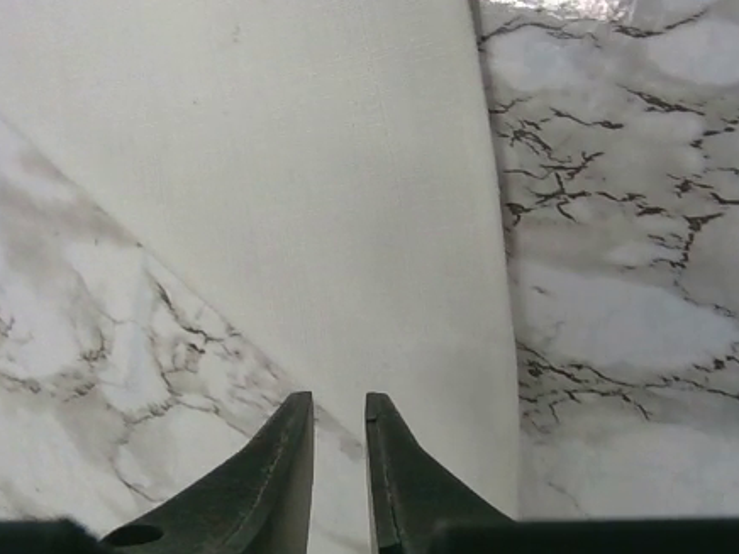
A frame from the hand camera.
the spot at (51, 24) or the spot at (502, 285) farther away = The spot at (51, 24).
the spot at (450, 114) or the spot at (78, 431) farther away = The spot at (78, 431).
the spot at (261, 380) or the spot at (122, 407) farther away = The spot at (122, 407).
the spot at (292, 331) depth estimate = 21 centimetres.
